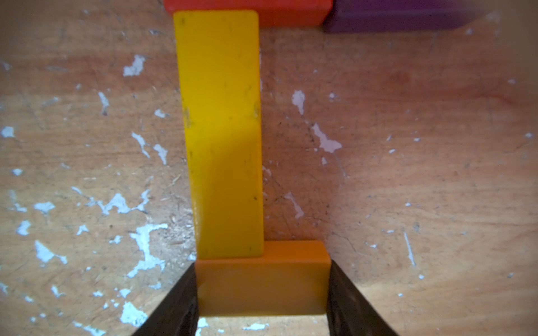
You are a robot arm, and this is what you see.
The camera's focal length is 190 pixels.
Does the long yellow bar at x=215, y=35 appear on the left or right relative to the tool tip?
left
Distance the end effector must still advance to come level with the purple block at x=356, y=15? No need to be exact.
about 2 cm
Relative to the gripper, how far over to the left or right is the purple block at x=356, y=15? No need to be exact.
right by 3 cm
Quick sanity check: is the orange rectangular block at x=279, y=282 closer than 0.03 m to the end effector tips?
yes
